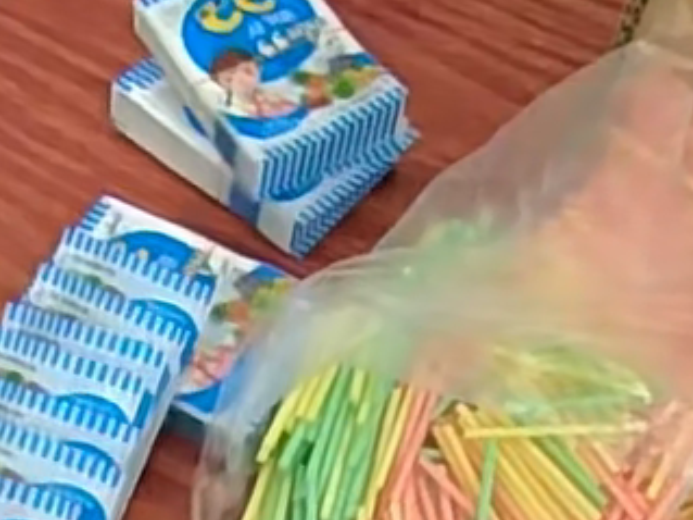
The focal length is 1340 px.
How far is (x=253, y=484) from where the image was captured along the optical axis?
481mm

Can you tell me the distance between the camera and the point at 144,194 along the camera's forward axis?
1.797 ft

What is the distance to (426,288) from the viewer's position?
0.48 meters

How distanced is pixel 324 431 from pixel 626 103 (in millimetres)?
154

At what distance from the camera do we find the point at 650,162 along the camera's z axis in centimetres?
46.6

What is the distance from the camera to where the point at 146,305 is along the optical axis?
48.4 centimetres

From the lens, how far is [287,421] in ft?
1.58

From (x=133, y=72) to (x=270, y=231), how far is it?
0.310ft

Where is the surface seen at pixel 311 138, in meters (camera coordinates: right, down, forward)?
(-0.014, -0.048, 0.534)

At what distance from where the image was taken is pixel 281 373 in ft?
1.54

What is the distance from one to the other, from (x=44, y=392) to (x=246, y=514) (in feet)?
0.28

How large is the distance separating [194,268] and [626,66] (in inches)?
6.84

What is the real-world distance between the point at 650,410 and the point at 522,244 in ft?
0.24

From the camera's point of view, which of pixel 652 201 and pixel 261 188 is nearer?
pixel 652 201

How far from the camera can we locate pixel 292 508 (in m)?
0.47

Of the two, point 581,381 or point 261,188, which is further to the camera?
point 261,188

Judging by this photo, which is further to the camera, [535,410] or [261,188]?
[261,188]

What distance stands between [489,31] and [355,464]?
251 mm

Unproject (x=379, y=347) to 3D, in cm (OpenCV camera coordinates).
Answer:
(1.2, 3.2, 48.6)

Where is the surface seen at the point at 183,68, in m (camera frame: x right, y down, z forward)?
(-0.067, -0.078, 0.550)

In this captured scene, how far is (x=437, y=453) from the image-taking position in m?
0.48
